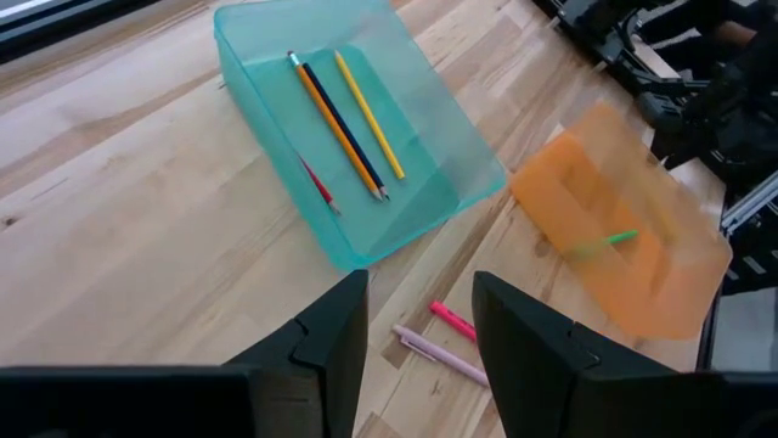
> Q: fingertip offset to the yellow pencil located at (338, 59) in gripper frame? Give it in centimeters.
left: 7.2 cm / up: 7.7 cm / forward: 38.6 cm
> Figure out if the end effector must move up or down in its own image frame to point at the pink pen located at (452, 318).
down
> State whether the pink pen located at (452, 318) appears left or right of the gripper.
right
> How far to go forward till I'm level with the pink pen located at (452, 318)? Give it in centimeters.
22.9 cm
